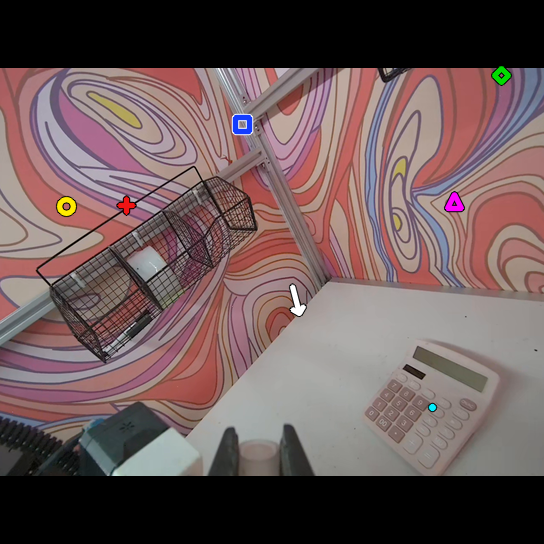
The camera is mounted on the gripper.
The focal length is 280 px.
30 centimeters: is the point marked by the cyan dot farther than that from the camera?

yep

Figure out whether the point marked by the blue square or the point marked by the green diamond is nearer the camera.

Should be the point marked by the green diamond.

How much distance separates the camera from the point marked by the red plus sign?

56.8 centimeters or so.

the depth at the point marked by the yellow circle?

The depth is 51.0 centimeters.

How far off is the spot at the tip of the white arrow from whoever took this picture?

The depth is 75.7 centimeters.

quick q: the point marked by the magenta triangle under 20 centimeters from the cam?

nope

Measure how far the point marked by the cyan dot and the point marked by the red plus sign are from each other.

Close to 61.6 centimeters.

